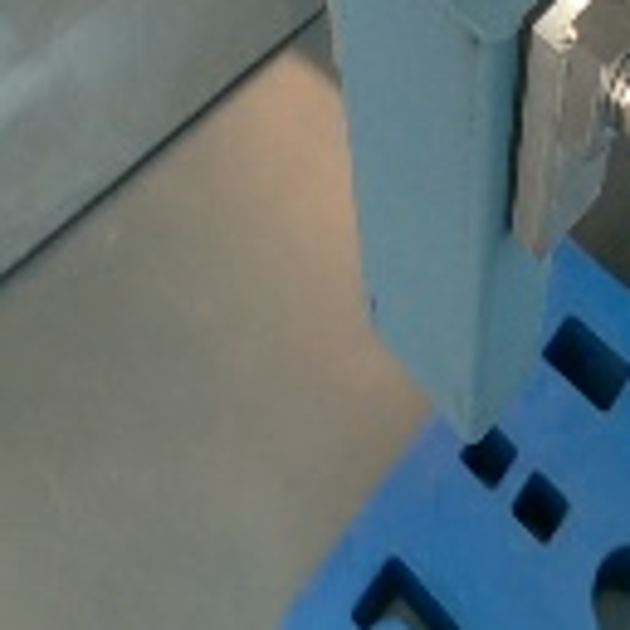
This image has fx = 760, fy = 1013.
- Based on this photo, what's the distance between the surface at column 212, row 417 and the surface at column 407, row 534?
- 14.8 cm
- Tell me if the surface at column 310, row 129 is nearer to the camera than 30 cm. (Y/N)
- N
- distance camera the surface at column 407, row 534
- 37.2 cm
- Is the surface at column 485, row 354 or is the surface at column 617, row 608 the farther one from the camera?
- the surface at column 617, row 608
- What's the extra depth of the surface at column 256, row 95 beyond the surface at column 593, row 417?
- 19.3 cm
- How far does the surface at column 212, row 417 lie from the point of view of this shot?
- 47.0 cm
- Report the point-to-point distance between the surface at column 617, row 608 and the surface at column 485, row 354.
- 28.5 cm
